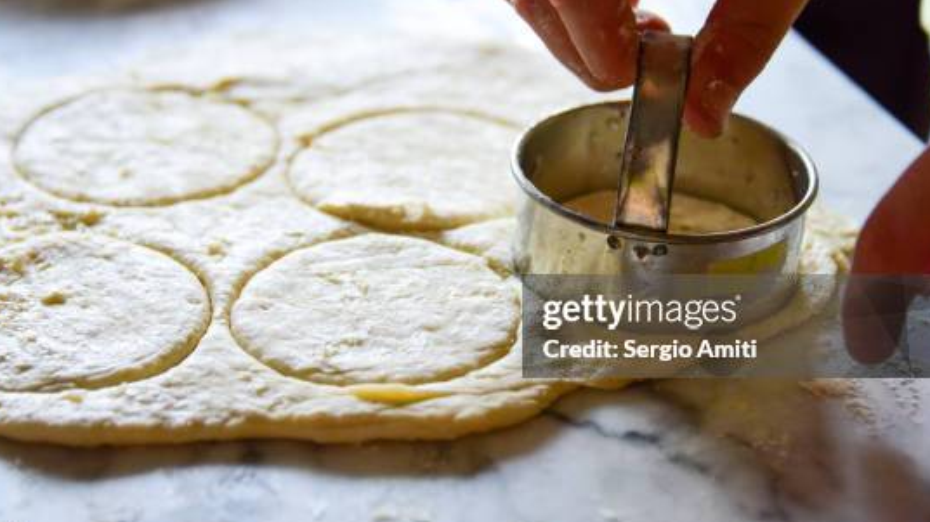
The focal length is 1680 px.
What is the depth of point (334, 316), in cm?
45.1
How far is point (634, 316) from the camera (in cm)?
44.6
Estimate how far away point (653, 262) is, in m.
0.433
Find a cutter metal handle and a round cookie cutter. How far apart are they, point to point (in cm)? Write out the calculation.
Cutter metal handle: pixel (653, 132), depth ~ 42.9 cm
Round cookie cutter: pixel (651, 182), depth ~ 43.2 cm
Offset in the image plane ~ 1.3 cm
Depth offset = 43.2 - 42.9 = 0.3 cm
Distance = sqrt(offset in the image plane**2 + depth offset**2) = sqrt(1.3**2 + 0.3**2) = 1.3 cm
